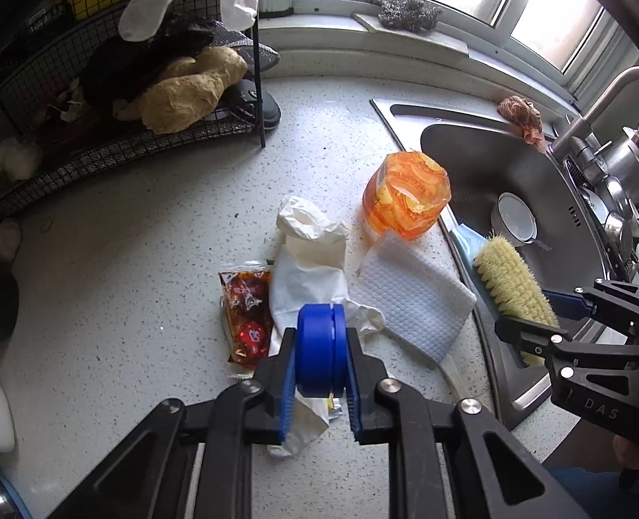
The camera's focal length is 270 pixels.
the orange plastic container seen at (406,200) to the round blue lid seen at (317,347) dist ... 118 mm.
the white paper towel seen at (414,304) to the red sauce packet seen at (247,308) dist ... 118 mm.
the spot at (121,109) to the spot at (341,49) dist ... 277 mm.
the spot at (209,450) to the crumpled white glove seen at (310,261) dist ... 131 mm.
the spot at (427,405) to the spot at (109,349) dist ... 210 mm.
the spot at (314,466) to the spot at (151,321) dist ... 155 mm.
